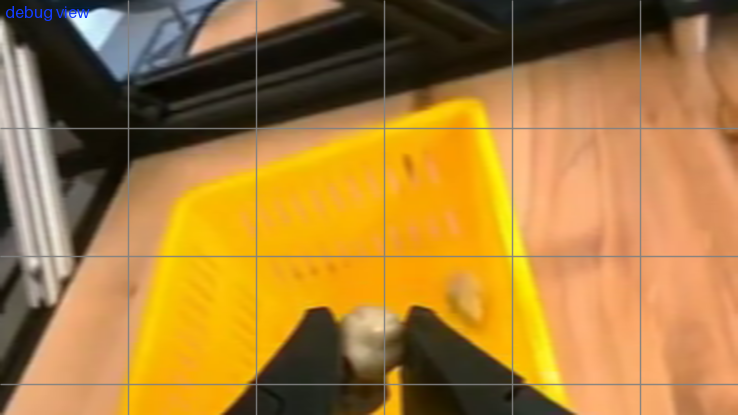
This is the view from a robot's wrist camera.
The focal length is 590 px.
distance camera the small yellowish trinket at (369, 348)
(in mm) The camera is 102 millimeters from the small yellowish trinket at (369, 348).
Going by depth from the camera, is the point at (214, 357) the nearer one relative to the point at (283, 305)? Yes.
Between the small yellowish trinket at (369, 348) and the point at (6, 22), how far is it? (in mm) About 298 millimeters, straight-line.
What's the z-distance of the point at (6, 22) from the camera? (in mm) Somewhere near 297 millimeters.
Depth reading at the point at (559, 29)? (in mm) About 272 millimeters from the camera.
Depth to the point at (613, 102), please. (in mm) It's about 247 millimeters away.
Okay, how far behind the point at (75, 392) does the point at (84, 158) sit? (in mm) I'd say 111 millimeters.
